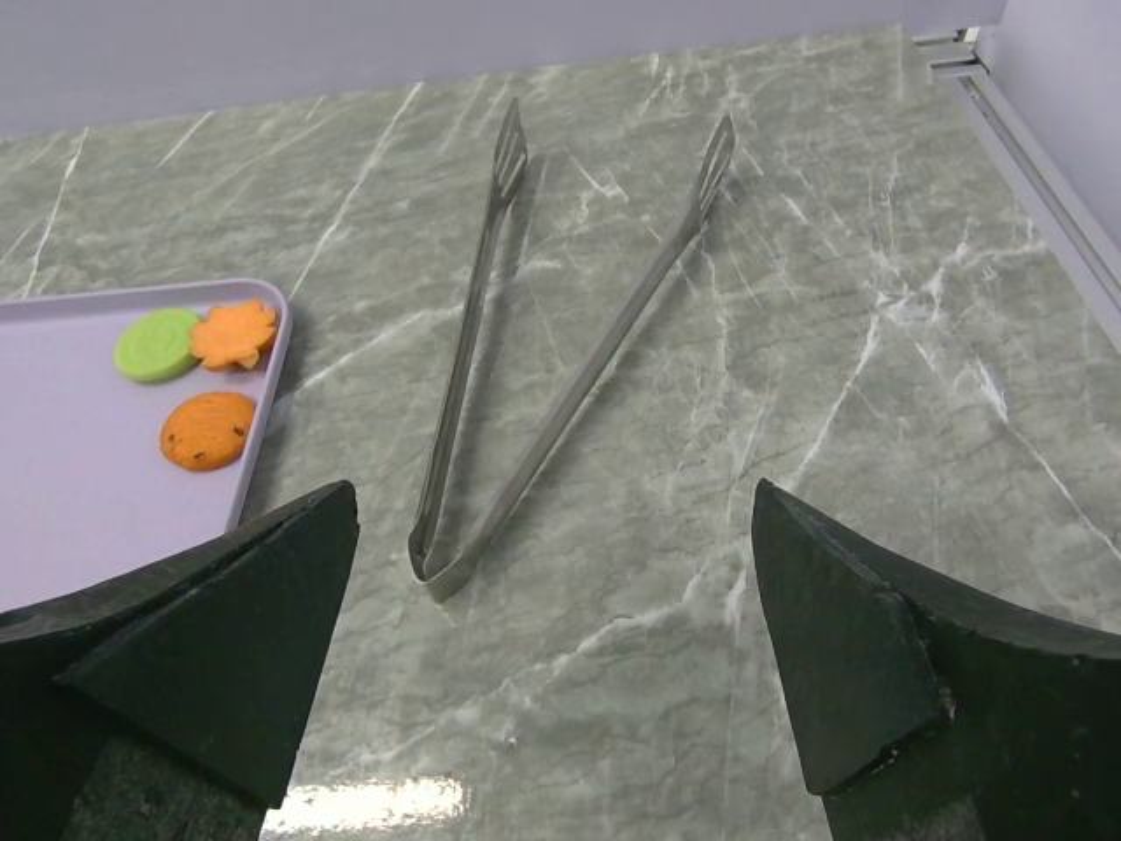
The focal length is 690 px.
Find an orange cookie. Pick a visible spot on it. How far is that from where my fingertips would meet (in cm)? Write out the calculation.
Where the fingertips would meet: pixel (548, 502), depth ≈ 14.9 cm
Orange cookie: pixel (204, 433), depth ≈ 30.1 cm
Ahead = object depth − fingertip depth = 30.1 − 14.9 = 15.2 cm
Right of the fingertips ≈ -15.7 cm
Down from the fingertips ≈ -1.1 cm
Total distance = √(ahead² + right² + down²) = √(15.2² + (-15.7)² + (-1.1)²) = 21.9 cm
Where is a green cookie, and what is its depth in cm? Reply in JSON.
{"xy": [153, 349], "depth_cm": 33.3}
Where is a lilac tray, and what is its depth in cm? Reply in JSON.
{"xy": [95, 507], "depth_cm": 29.3}
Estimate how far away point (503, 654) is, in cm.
24.3
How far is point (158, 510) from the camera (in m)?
0.29
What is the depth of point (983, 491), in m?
0.26
